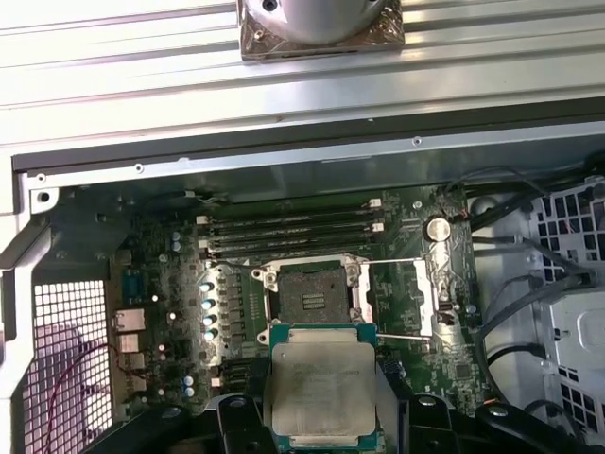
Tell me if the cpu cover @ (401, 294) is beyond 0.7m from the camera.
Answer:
no
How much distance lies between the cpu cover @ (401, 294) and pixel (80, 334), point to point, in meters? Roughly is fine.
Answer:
The segment joining the cpu cover @ (401, 294) and pixel (80, 334) has a length of 0.25m.
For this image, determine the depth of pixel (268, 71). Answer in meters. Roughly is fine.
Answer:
From where the picture was taken, pixel (268, 71) is about 0.36m away.
